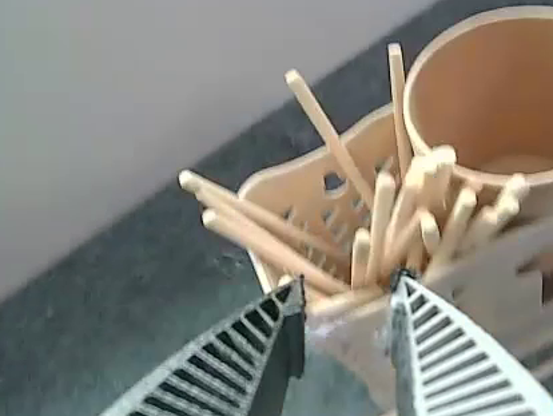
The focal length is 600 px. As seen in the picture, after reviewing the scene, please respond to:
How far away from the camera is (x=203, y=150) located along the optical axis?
47.2 cm

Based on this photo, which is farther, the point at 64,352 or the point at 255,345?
the point at 64,352

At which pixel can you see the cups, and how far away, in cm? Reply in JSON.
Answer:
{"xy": [526, 99], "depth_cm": 24.2}

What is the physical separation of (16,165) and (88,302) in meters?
0.109

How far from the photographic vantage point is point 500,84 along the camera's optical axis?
24.0 centimetres

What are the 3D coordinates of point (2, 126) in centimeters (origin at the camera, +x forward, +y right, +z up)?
(38.1, -16.6, 5.0)

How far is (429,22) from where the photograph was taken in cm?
47.0

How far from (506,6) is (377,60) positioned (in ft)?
0.353

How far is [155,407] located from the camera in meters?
0.094

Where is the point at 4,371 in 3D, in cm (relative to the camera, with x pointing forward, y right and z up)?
(44.1, -18.9, -11.4)

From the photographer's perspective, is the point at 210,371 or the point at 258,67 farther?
the point at 258,67

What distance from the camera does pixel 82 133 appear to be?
41.2 cm

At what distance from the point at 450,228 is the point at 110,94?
0.907ft

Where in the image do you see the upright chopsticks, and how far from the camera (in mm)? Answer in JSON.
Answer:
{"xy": [401, 221], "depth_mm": 198}

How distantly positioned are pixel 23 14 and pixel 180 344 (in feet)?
0.707

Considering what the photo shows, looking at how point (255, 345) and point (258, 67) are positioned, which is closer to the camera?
point (255, 345)

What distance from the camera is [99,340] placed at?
424 millimetres

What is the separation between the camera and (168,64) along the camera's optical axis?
1.331 feet

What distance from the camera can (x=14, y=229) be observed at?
0.441 metres
